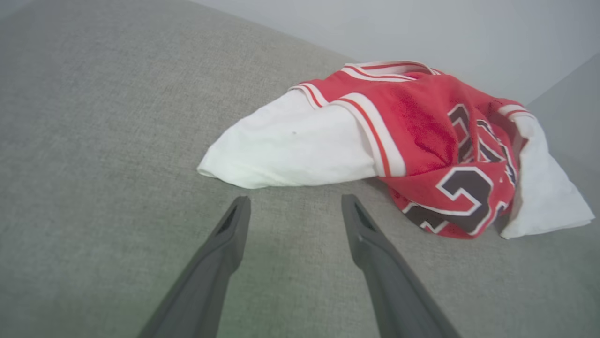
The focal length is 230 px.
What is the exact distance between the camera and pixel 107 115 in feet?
0.609

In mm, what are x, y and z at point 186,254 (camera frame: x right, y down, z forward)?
(-72, 60, 146)

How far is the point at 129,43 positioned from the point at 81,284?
0.238 meters

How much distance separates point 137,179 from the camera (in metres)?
0.163

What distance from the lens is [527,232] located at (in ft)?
0.716

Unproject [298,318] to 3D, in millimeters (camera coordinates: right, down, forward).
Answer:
(0, 100, 144)

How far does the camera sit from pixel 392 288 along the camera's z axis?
0.062 metres

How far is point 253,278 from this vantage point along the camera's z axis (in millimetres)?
149

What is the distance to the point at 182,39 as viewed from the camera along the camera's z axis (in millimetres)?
271

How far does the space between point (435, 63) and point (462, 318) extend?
0.474 meters

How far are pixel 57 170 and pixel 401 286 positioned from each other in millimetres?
217

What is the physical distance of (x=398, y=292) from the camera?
61 millimetres

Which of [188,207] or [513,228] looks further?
[513,228]

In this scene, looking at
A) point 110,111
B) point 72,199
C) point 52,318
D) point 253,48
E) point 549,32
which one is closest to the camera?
point 52,318

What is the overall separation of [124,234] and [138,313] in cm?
4.8

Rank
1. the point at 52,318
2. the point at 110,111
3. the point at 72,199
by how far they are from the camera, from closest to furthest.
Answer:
the point at 52,318 < the point at 72,199 < the point at 110,111

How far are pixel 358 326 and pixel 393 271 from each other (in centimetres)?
11.6

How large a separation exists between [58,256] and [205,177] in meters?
0.096

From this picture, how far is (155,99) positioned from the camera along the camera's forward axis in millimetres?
208

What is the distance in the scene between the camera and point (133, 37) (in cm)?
25.0

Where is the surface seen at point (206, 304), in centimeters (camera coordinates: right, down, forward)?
(-2.4, 3.8, 5.9)

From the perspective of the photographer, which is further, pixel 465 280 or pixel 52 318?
pixel 465 280
